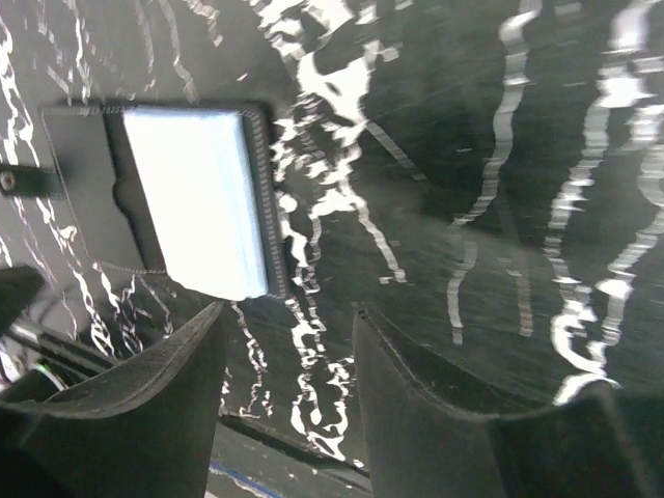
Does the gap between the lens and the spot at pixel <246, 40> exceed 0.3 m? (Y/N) N.
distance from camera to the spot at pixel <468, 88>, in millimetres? About 157 mm.
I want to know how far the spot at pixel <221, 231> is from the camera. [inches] About 8.7 in.
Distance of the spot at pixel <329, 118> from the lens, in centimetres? About 18.4 cm.
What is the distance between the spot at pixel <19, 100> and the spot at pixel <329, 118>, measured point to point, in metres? About 0.214 m.
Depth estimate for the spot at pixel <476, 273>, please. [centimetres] About 19.0 cm.
